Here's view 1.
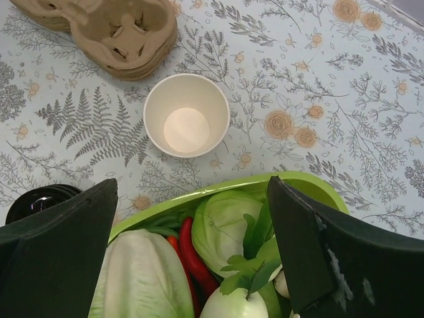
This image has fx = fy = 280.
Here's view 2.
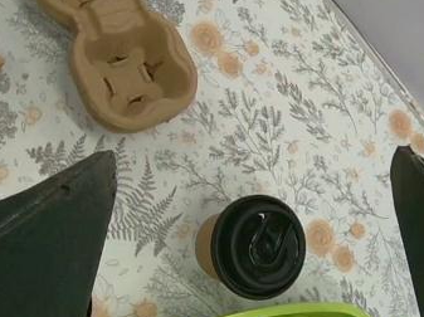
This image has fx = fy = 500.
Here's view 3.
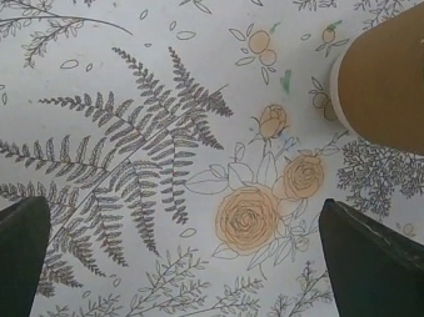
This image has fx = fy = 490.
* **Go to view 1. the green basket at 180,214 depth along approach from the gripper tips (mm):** 66
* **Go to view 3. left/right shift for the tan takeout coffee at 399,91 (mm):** 84 right
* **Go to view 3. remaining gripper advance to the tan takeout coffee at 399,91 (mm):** 60
